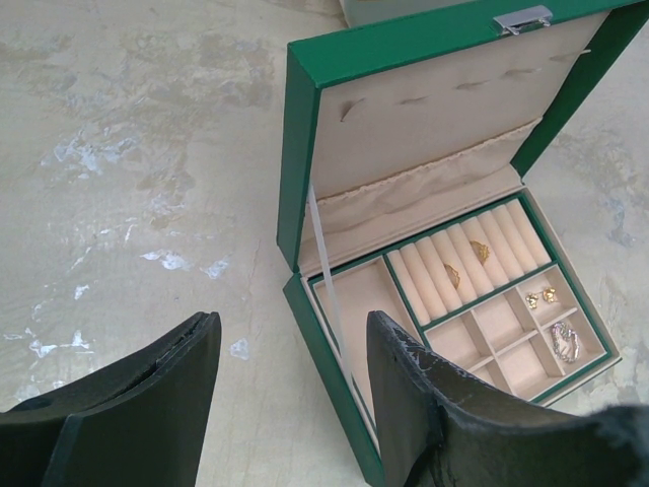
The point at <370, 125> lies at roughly 24.7 cm from the camera.
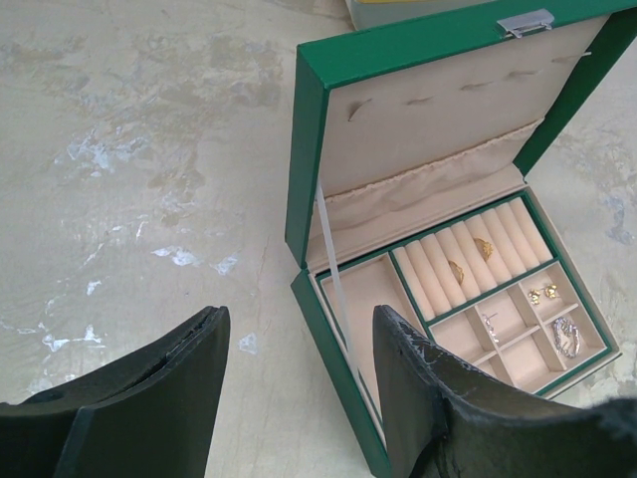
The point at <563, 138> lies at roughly 49.1 cm from the camera.
